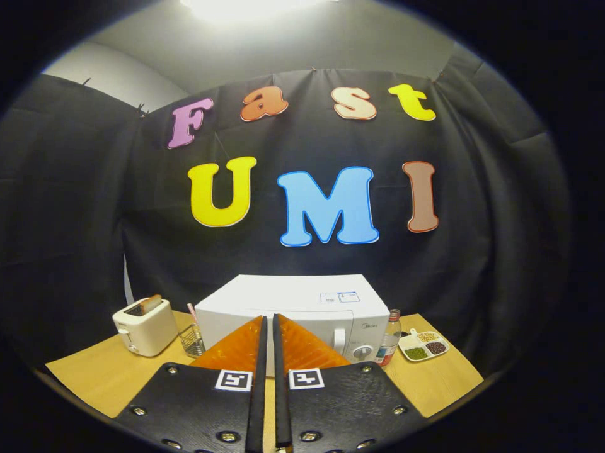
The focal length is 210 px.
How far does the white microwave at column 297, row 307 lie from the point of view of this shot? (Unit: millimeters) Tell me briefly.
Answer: The distance between the lens and the white microwave at column 297, row 307 is 381 millimeters.
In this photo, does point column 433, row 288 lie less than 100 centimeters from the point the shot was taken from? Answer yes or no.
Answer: yes
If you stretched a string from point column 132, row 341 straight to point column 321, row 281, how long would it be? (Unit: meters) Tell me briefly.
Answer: The Euclidean distance from point column 132, row 341 to point column 321, row 281 measures 0.589 meters.
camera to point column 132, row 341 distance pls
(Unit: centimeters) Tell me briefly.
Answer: Point column 132, row 341 is at a depth of 33.0 centimeters.
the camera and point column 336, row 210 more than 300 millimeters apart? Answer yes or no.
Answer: yes
